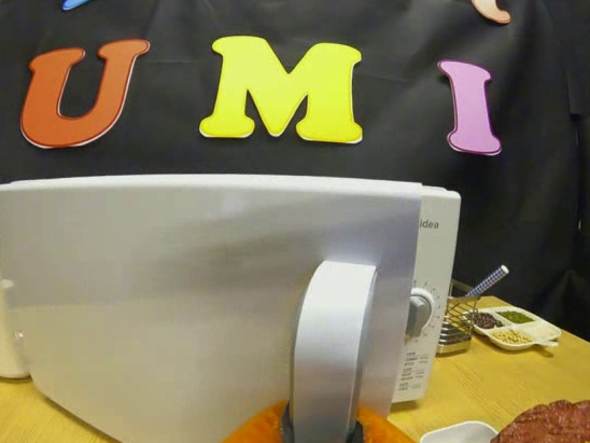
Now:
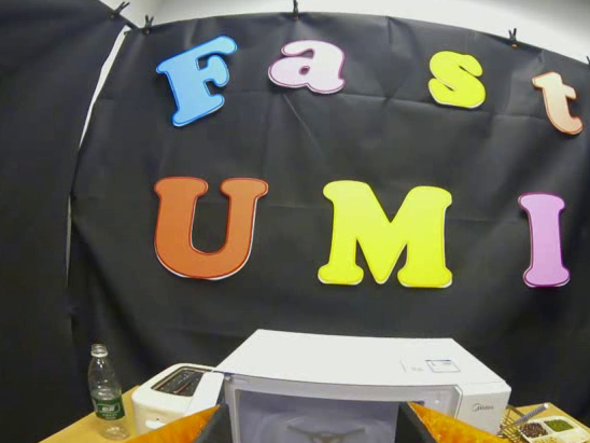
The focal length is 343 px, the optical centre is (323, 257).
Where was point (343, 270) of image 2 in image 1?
[230, 121]
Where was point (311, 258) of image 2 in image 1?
[193, 111]
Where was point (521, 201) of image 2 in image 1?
[442, 65]
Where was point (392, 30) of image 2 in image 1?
out of view
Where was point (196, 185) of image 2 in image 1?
[72, 54]
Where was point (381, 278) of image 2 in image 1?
[276, 130]
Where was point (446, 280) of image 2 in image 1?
[354, 136]
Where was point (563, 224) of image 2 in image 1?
[490, 95]
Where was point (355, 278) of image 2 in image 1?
[244, 130]
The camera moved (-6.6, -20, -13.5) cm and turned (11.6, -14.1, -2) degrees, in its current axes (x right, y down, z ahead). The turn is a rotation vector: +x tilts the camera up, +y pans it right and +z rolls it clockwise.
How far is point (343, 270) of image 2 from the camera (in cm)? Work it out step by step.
Same point in image 1: (230, 121)
Lens distortion: too large to triangulate
Depth by eye: about 83.0 cm
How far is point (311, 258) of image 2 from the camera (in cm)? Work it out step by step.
Same point in image 1: (193, 111)
Lens distortion: too large to triangulate
Depth by eye: about 83.4 cm
